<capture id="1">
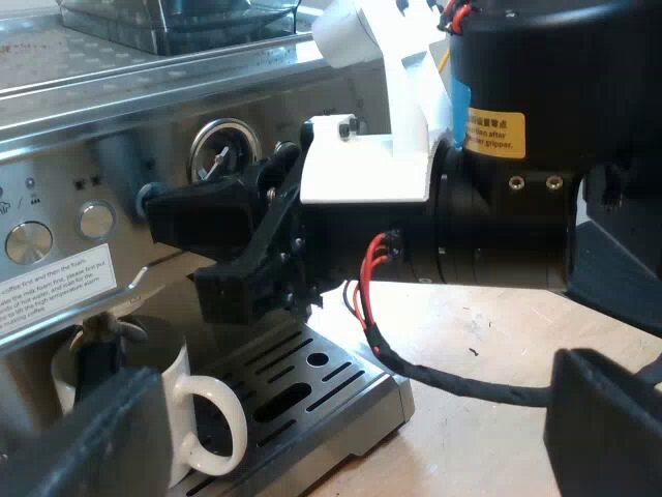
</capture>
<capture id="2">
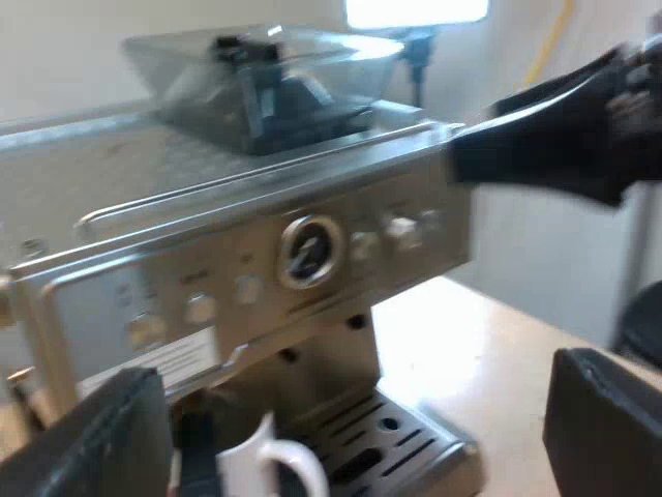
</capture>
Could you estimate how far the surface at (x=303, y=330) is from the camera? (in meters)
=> approximately 0.376 metres
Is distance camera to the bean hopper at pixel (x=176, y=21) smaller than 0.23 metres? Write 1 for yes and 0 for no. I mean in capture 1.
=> 0
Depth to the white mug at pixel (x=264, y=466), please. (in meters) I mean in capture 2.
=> approximately 0.420 metres
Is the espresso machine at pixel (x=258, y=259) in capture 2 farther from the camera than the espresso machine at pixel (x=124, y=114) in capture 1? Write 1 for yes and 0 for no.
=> 1
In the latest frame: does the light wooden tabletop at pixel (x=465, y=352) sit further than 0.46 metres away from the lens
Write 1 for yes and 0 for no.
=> 1
